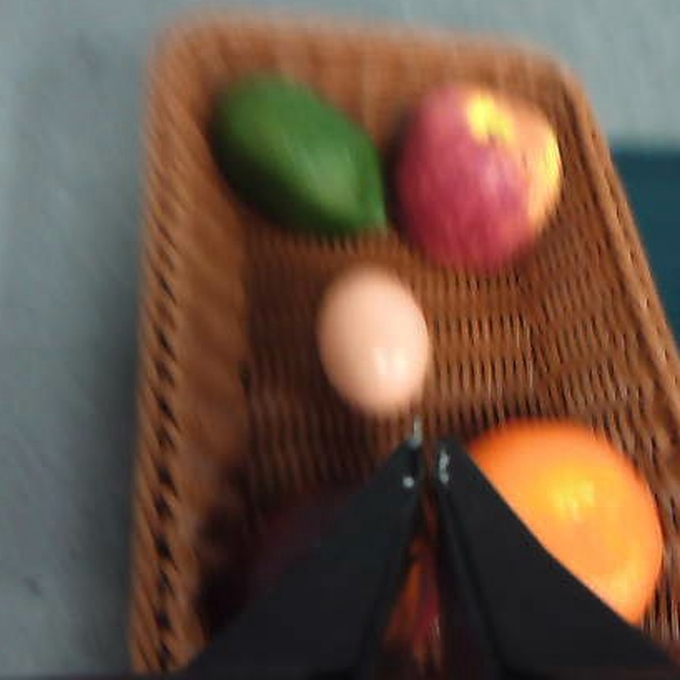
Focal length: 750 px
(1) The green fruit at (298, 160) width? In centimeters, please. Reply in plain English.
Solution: The real-world width of the green fruit at (298, 160) is close to 5.5 cm.
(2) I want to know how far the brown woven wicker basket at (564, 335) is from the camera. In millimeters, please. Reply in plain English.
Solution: The depth of the brown woven wicker basket at (564, 335) is 326 mm.
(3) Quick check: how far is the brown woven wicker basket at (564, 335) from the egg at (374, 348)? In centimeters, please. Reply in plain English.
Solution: Between the brown woven wicker basket at (564, 335) and the egg at (374, 348), the distance is 9.4 cm.
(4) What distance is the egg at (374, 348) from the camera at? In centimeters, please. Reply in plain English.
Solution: The egg at (374, 348) has a depth from the camera of 27.3 cm.
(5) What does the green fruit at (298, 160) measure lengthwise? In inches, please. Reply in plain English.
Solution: The longest visible dimension of the green fruit at (298, 160) is 3.3 in.
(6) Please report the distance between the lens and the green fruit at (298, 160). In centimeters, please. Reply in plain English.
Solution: Seen from the camera, the green fruit at (298, 160) lies at a depth of 29.8 cm.
